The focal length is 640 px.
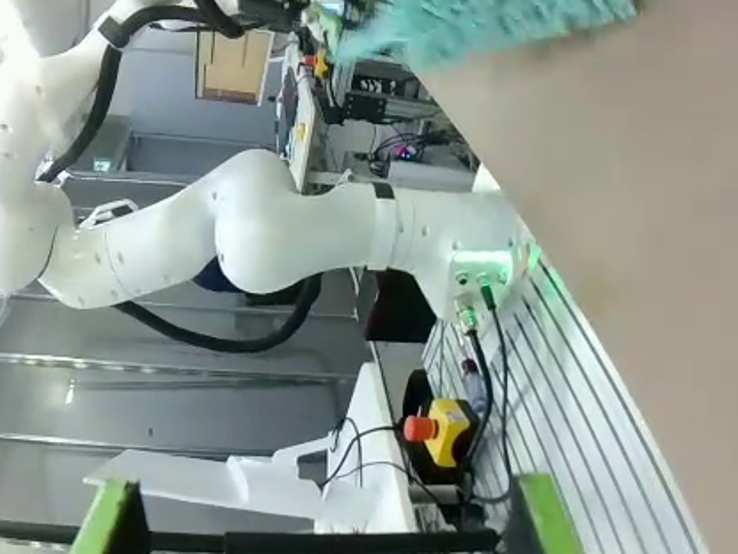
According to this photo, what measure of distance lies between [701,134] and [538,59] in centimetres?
21.8

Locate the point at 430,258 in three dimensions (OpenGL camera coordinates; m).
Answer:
(0.084, 0.026, -0.882)

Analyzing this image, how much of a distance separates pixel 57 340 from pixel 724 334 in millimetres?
4898

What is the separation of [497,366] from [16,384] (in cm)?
423.0

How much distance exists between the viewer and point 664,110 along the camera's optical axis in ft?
1.09

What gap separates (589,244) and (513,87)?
197 millimetres

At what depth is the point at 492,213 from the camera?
86.4cm

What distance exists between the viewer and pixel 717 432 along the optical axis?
0.885ft

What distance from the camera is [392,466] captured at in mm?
1051

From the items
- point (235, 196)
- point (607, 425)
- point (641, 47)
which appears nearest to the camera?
point (641, 47)

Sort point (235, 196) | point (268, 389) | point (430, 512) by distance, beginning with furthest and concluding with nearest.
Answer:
point (268, 389)
point (430, 512)
point (235, 196)

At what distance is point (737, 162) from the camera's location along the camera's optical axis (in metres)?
0.27

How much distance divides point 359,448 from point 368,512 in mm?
135

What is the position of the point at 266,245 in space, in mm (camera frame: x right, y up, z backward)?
(-124, 39, -779)

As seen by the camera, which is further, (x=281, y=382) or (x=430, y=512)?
(x=281, y=382)

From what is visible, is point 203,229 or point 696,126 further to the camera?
point 203,229

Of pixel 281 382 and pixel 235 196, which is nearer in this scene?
pixel 235 196

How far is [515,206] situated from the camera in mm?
524

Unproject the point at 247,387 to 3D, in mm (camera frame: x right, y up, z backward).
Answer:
(-906, -830, -4715)

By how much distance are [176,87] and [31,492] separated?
3306 millimetres

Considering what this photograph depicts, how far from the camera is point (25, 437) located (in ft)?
12.55

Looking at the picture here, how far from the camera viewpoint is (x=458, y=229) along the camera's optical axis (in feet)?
2.85

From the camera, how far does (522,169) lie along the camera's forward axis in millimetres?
517
